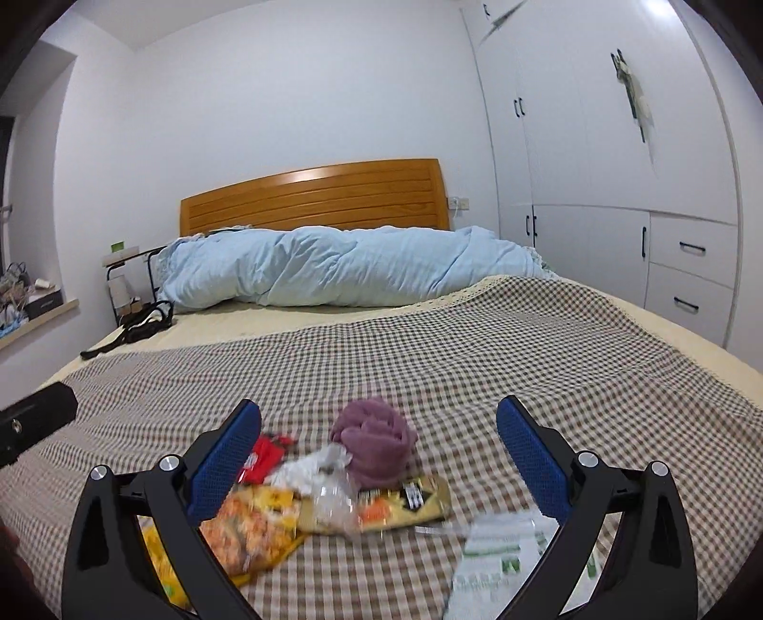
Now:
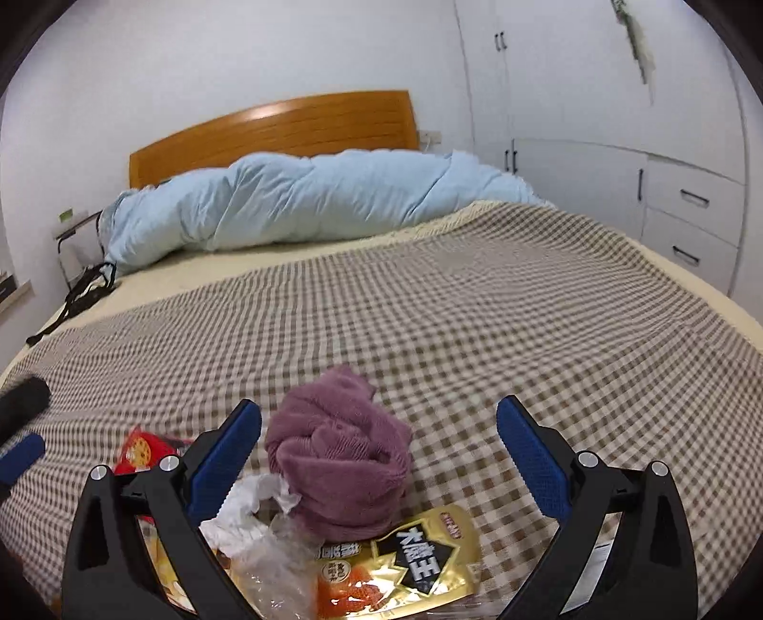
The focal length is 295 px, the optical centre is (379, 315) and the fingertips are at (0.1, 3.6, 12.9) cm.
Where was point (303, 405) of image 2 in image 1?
[357, 410]
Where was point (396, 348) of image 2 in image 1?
[412, 389]
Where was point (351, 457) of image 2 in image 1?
[381, 435]
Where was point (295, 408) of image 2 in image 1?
[352, 412]
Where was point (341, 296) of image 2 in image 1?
[376, 353]
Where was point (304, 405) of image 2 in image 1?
[357, 410]
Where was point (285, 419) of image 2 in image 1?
[346, 417]
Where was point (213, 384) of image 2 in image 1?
[286, 405]
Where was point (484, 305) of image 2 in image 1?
[478, 362]
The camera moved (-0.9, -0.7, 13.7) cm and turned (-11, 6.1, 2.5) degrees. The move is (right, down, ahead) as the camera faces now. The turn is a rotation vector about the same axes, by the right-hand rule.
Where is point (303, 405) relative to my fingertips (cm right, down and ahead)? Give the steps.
Match in image 1: (357, 410)
Lens distortion: small
Without the rotation = (357, 410) rotated by (11, -6.1, -2.5) degrees = (329, 353)
Parallax in y = 353 - 405 = -52 px
Pixels from centre = 353 - 315 = 38 px
Depth = (focal length · move down - pixels from centre · move ahead) / parallax = (295 · (-0.7) - 38 · 13.7) / (-52) = (-206.5 - 520.6) / (-52) = -727.1 / (-52) = 14.0 cm
Right of the camera ≈ -3.8 cm
Down from the camera ≈ 4.5 cm
Offset = (right, down, depth) - fingertips = (-3.8, 4.5, 14.0) - (0.1, 3.6, 12.9) = (-3.9, 0.9, 1.1) cm
If I closed now, would that point be between the fingertips? maybe
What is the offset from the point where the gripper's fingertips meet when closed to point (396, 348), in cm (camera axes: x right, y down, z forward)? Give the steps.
Match in image 1: (412, 389)
Lens distortion: too large to triangulate
Depth ≈ 25.9 cm
Right of the camera = (x - centre x) · depth / focal length = (396 - 379) · 25.9 / 295 = 1.5 cm
Down from the camera = (y - centre y) · depth / focal length = (348 - 315) · 25.9 / 295 = 2.9 cm
Offset = (right, down, depth) - fingertips = (1.5, 2.9, 25.9) - (0.1, 3.6, 12.9) = (1.4, -0.7, 13.0) cm
If I closed now, would that point be between the fingertips? no
